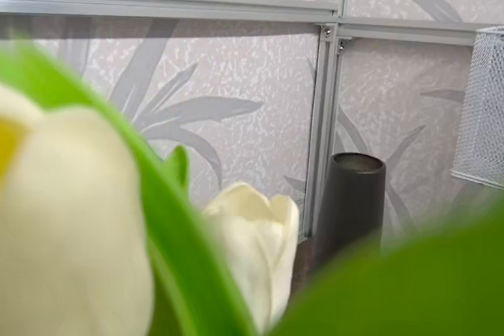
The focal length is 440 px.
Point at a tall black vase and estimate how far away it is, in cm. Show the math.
Location: (351, 215)
Edge pixels: (320, 209), (382, 215)
Size in pixels = √((382 − 320)² + (215 − 209)²) = 62 px
True size ≈ 7.6 cm
Depth = focal length × true size / size in pixels = 440 × 7.6 / 62 = 53.9 cm
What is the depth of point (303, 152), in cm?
83.1
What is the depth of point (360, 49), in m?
0.761
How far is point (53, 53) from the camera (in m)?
0.443
